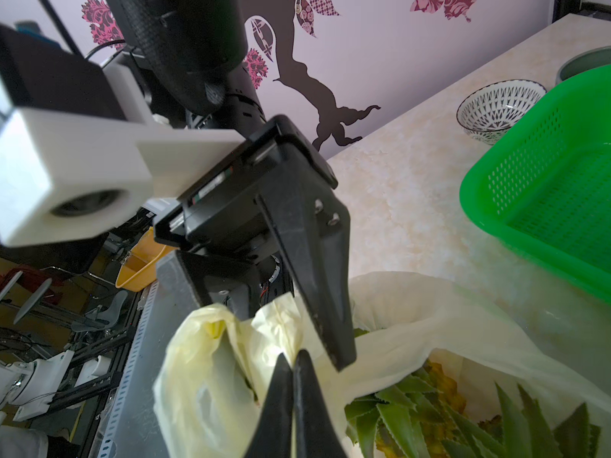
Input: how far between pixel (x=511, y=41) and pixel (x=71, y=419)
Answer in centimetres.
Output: The distance is about 138.4 centimetres.
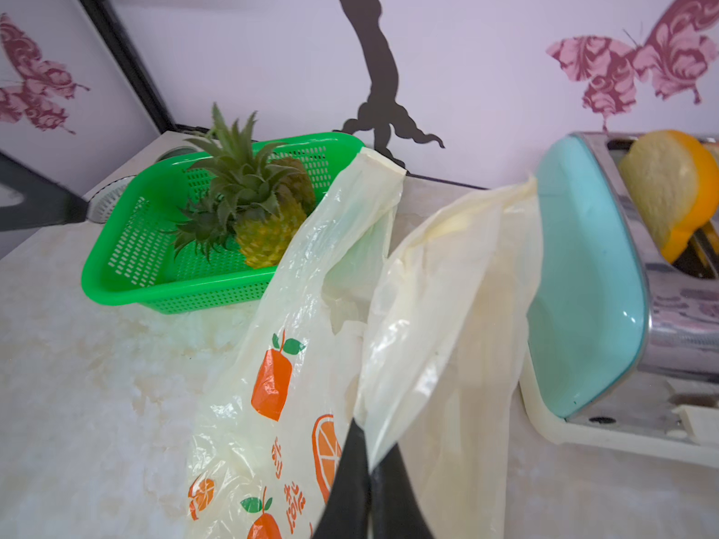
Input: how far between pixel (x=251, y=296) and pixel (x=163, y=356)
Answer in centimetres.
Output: The distance is about 13.7 centimetres.
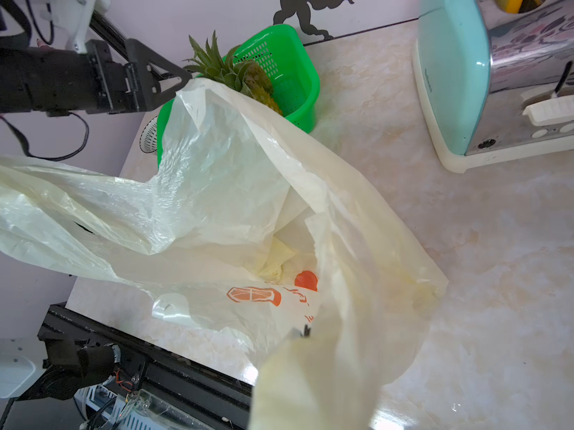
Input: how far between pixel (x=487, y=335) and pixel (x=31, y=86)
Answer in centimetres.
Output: The distance is about 56.3 centimetres.
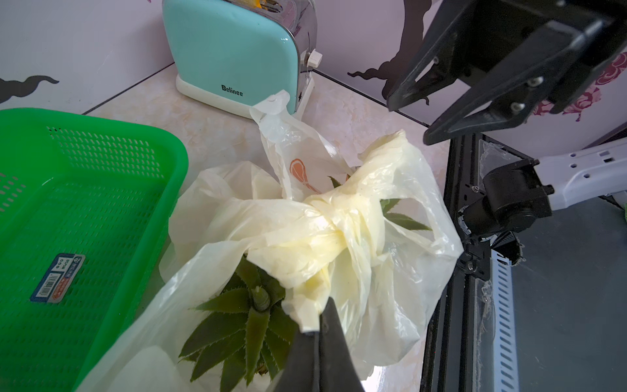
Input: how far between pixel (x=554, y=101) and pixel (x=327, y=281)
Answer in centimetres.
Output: The distance is about 18.7 centimetres.
